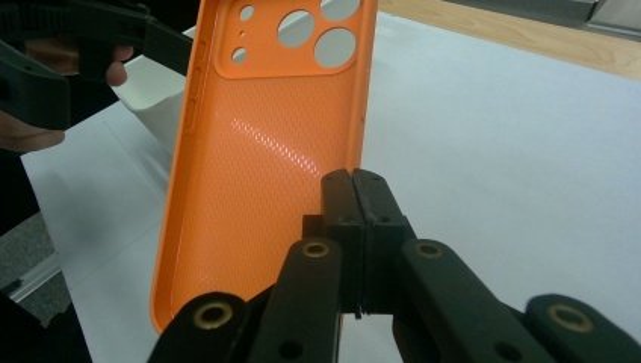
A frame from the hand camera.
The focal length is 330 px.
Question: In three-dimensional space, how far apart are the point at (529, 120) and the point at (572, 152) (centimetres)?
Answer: 4.7 centimetres

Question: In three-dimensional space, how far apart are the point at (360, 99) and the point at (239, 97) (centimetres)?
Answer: 5.5 centimetres

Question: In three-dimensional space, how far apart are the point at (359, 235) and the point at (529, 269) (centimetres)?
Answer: 21.2 centimetres

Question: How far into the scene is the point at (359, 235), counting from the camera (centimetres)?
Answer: 7.0 centimetres

